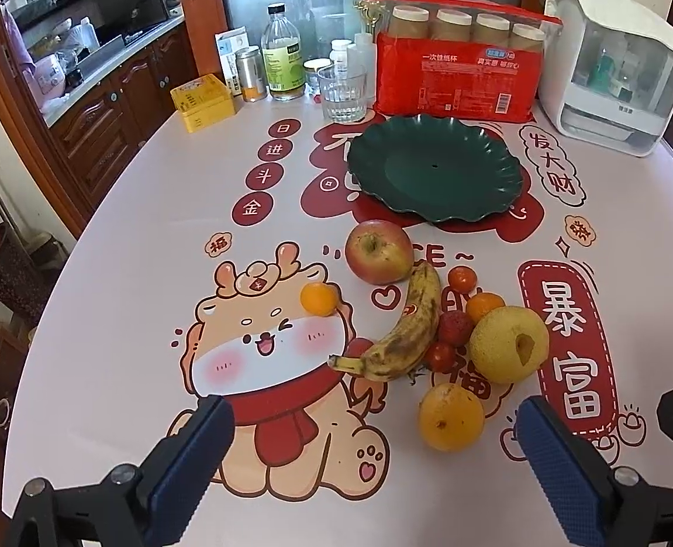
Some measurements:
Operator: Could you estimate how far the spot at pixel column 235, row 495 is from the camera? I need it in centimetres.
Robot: 25.6
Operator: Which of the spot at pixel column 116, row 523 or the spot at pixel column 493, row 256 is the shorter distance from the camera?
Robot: spot at pixel column 116, row 523
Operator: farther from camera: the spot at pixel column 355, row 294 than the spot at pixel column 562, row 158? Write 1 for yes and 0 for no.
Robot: 0
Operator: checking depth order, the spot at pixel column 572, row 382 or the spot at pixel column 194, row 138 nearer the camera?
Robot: spot at pixel column 572, row 382
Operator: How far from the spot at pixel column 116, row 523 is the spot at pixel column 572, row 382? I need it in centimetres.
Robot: 36.4
